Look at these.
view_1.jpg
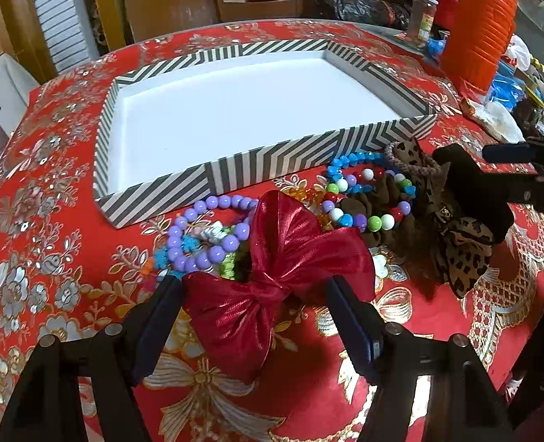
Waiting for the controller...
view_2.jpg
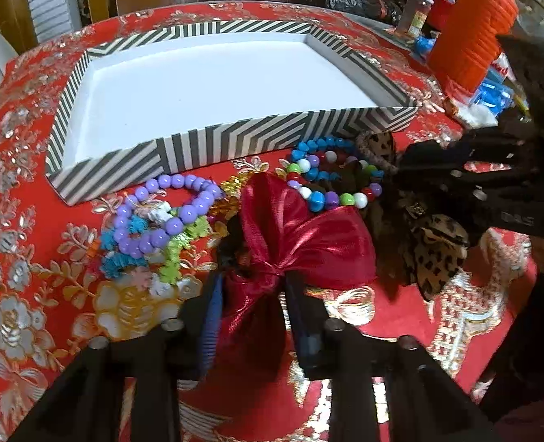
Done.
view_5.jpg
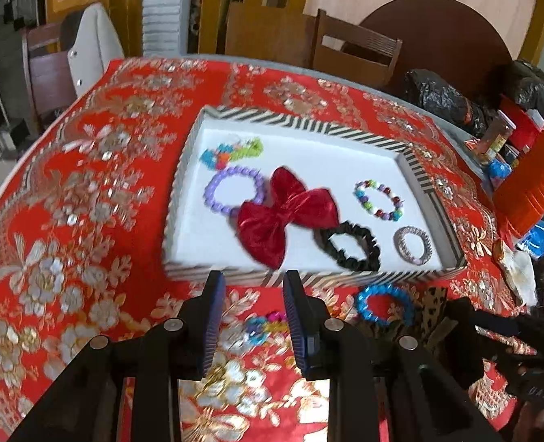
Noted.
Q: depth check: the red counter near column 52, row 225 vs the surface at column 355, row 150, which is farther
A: The more distant is the surface at column 355, row 150.
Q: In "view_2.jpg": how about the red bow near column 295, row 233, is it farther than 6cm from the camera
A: yes
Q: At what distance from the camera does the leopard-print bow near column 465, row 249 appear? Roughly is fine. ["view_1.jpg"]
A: Roughly 13cm.
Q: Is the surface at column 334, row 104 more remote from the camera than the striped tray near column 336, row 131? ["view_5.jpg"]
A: yes
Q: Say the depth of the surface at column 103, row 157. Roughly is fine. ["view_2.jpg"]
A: Maybe 12cm.
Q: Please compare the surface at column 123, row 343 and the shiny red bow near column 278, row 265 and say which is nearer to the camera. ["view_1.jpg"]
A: It's the surface at column 123, row 343.
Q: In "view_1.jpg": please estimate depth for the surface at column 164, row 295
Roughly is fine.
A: I'd estimate 9cm.
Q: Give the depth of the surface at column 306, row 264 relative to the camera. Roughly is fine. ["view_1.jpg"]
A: Estimated at 12cm.
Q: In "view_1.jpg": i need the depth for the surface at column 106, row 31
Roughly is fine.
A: Its depth is about 64cm.
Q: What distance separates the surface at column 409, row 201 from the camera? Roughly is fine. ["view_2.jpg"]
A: Roughly 16cm from the viewpoint.
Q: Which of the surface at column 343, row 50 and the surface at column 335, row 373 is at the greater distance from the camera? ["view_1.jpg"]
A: The surface at column 343, row 50.
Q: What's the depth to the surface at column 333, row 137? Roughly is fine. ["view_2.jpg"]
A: 20cm or so.
